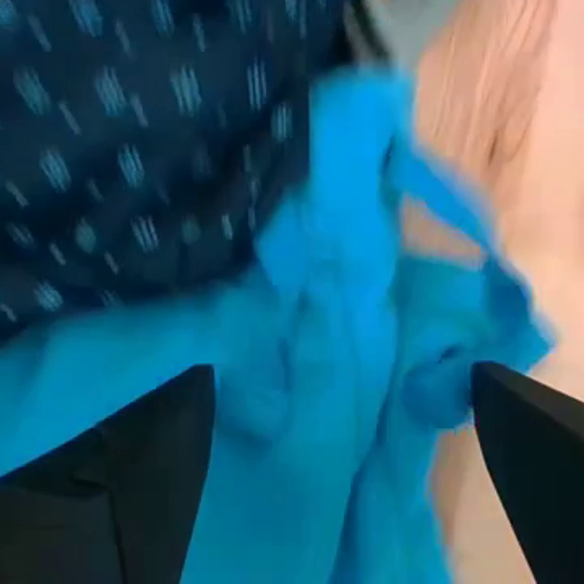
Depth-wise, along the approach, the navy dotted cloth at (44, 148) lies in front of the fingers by 0.9 cm.
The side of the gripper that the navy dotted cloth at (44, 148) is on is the left.
